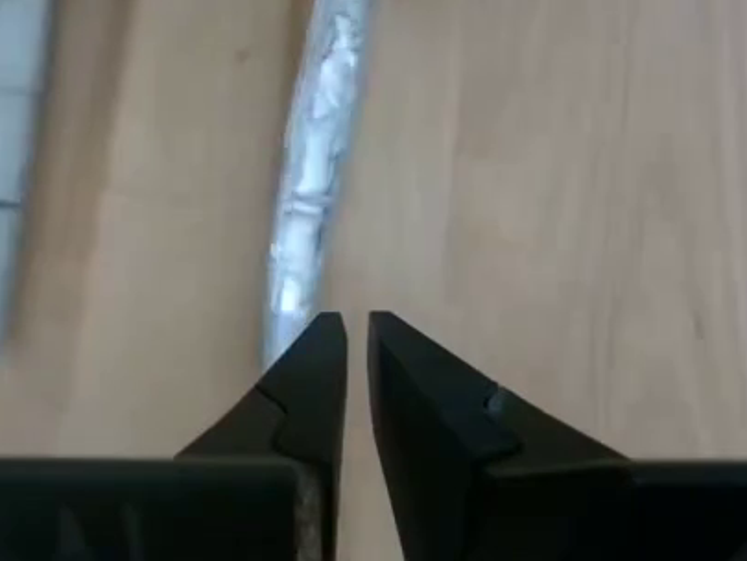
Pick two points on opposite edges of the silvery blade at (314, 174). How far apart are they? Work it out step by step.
Real size ~ 1.6 cm
Endpoints: (282, 167), (340, 181)
Size in the image = sqrt((340 - 282)**2 + (181 - 167)**2) = 60 px
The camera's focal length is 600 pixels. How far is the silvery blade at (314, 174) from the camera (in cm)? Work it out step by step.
Depth = focal length * real size / size in the image = 600 * 1.6 / 60 = 16.0 cm
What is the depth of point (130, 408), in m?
0.15
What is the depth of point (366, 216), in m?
0.16
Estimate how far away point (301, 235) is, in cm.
15.8
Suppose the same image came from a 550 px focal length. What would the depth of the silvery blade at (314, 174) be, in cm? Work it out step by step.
Depth = focal length * real size / size in the image = 550 * 1.6 / 60 = 14.7 cm
